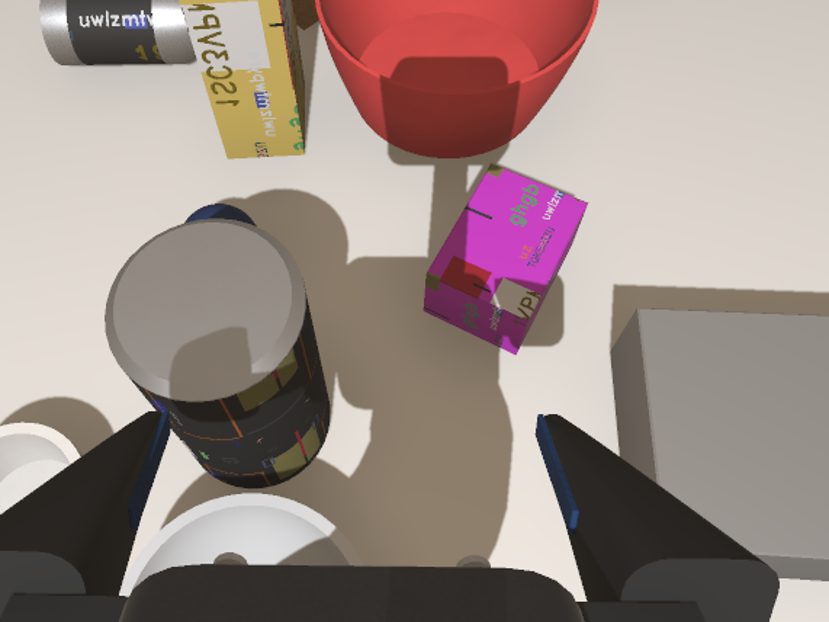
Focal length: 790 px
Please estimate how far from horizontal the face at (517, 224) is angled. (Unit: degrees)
0 deg
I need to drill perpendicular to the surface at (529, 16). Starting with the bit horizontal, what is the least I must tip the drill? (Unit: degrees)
16 deg
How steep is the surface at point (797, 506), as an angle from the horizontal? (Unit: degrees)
0 deg
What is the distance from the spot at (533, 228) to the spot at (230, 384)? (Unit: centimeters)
17 centimetres
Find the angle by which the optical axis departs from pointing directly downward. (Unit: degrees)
26 deg
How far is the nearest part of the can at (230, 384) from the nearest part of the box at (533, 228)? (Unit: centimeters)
6 centimetres
